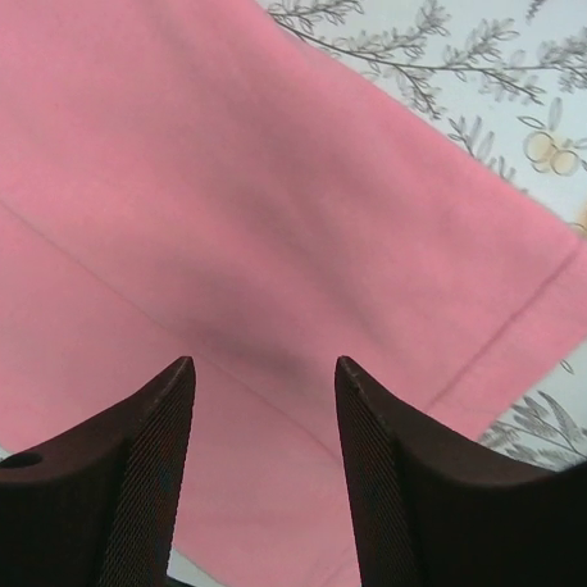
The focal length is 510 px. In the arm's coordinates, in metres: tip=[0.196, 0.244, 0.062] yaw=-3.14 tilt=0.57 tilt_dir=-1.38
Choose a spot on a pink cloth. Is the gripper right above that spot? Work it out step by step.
Pink cloth: pixel (115, 182)
Going straight down, the gripper lands at: (280, 313)
Gap right in the image ~ -0.061 m
Gap up in the image ~ 0.049 m
Image right, in the arm's axes = (cos(yaw), sin(yaw)) = (cos(-3.14), sin(-3.14)) = (-1.000, -0.002)
Image up, in the arm's axes = (-sin(yaw), cos(yaw)) = (0.002, -1.000)
Move = gap right * image right + gap up * image up = -0.061 * (-1.000, -0.002) + 0.049 * (0.002, -1.000) = (0.061, -0.049) m
Goal = tip + move = (0.196, 0.244) + (0.061, -0.049) = (0.257, 0.195) m
Length of the move = sqrt(0.061**2 + (-0.049)**2) = 0.078 m
Lined up (within 0.02 m)? 0.078 >= 0.02, so no
